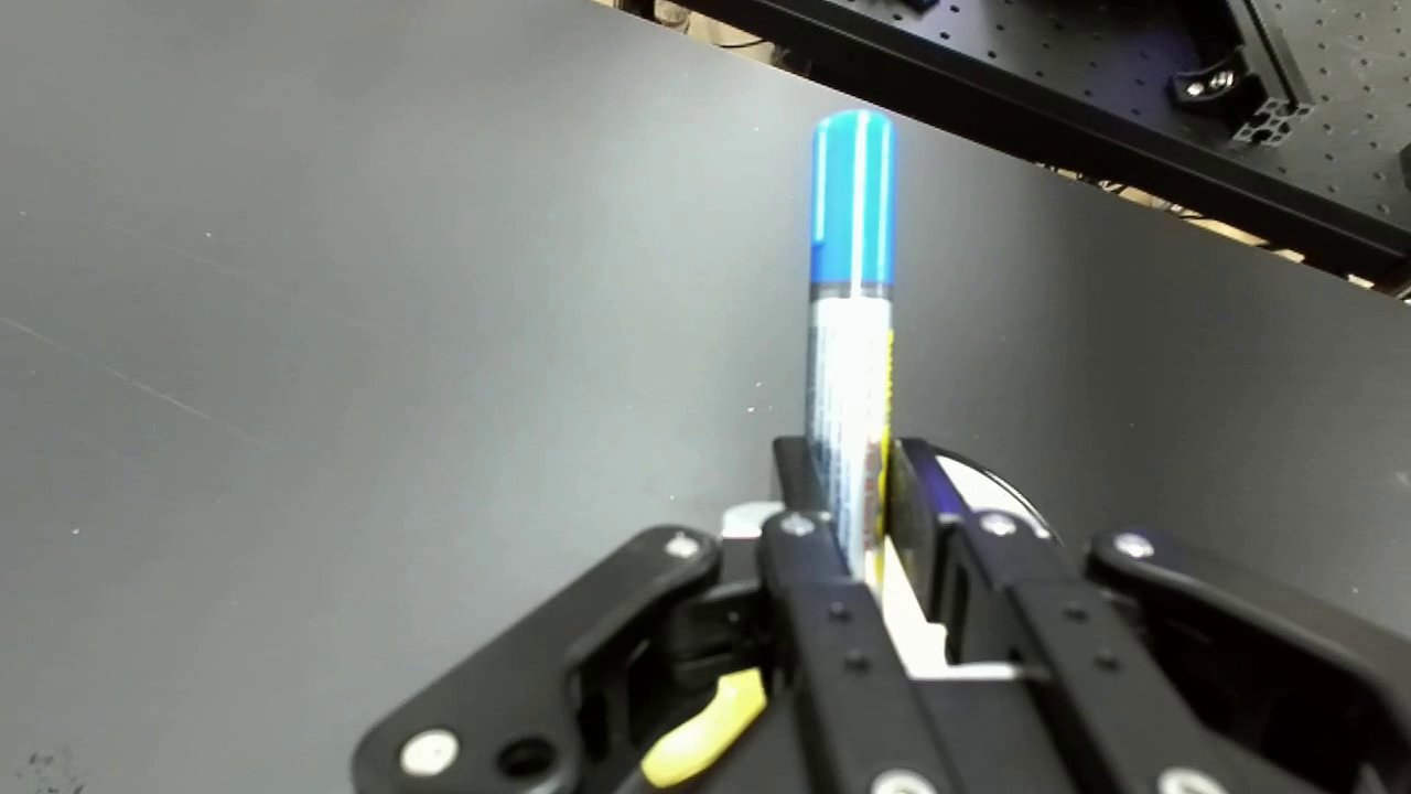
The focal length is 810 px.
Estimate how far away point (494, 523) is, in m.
0.296
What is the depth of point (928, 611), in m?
0.143
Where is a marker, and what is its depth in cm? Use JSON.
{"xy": [854, 136], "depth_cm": 16.7}
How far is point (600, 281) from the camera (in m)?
0.357
